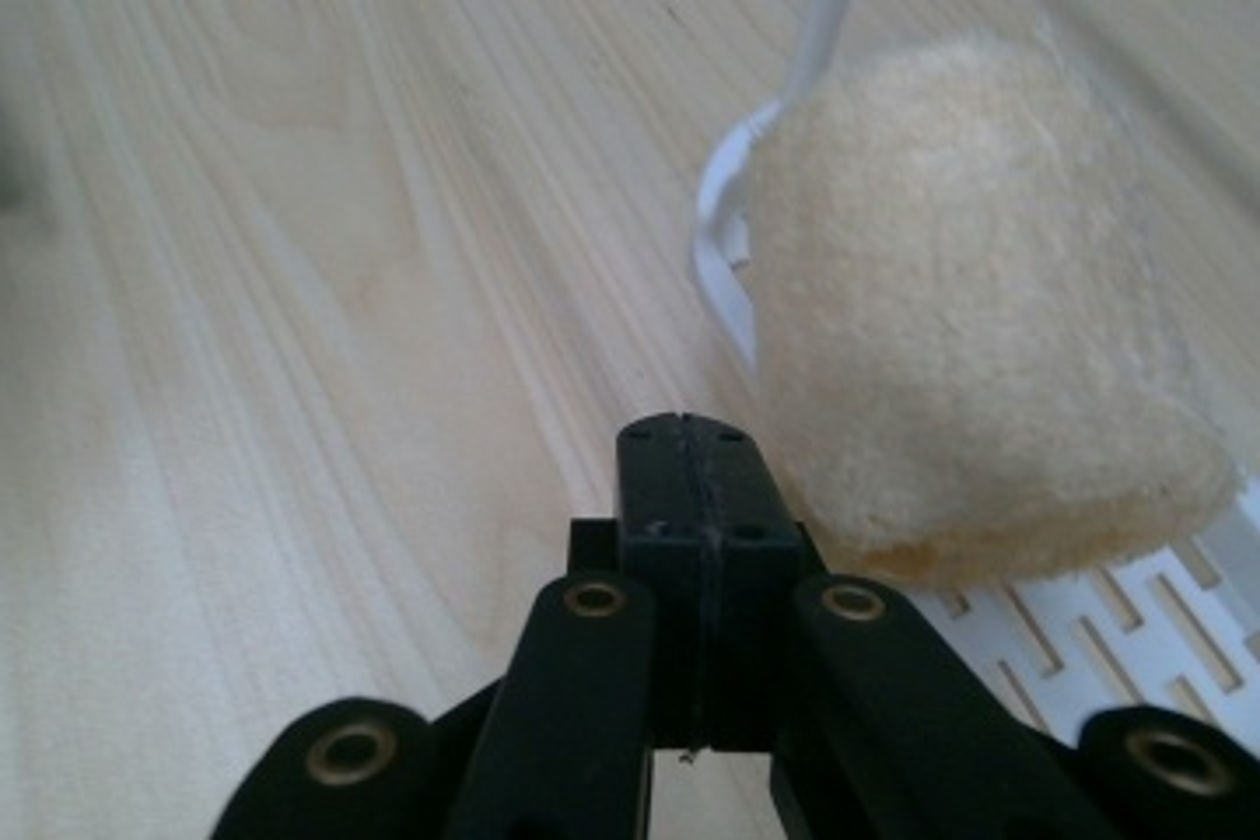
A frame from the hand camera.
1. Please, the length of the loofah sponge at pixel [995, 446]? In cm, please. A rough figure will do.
8 centimetres
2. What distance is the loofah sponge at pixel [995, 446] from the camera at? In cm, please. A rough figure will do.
10 centimetres
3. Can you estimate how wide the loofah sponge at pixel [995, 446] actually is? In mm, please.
56 millimetres
